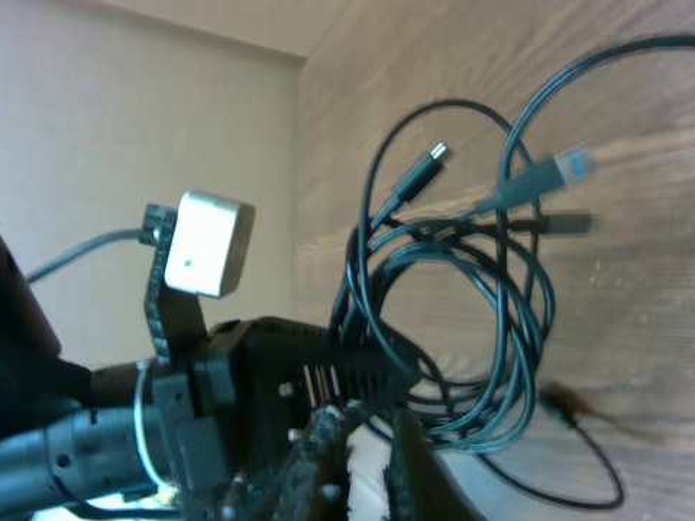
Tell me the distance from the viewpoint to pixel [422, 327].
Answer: 53 cm
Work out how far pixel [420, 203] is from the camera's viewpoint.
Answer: 54 cm
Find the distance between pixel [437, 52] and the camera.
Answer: 51 cm
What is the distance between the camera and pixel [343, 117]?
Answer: 76 cm
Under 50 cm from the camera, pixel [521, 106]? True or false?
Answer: true
